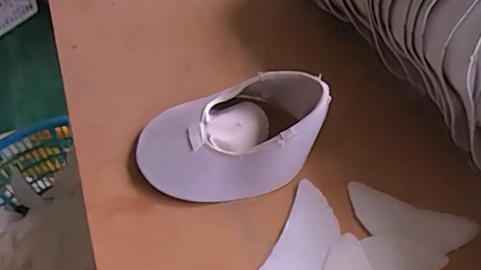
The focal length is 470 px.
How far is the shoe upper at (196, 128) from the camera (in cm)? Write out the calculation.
Endpoints: (140, 173), (331, 98)
Real span ≈ 17.7 cm
Span in the image = sqrt((331 - 140)^2 + (173 - 98)^2) = 205 px
Depth = focal length * real span / span in the image = 470 * 17.7 / 205 = 40.6 cm
